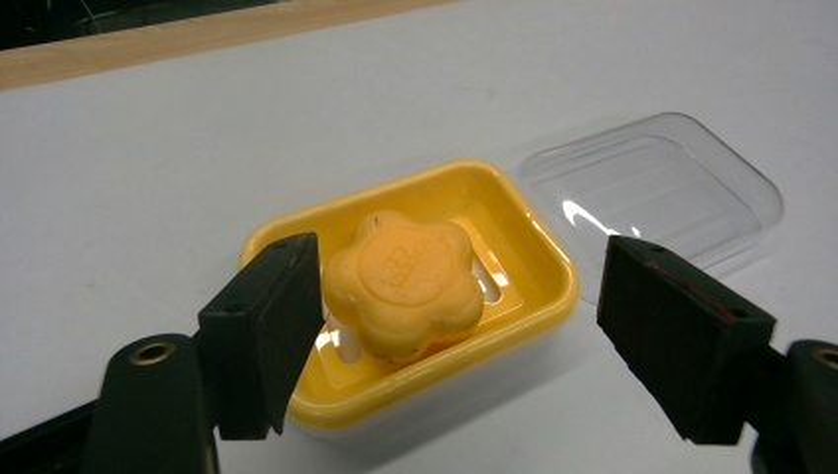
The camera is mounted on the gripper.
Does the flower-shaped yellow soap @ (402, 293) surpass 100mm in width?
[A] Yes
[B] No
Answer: B
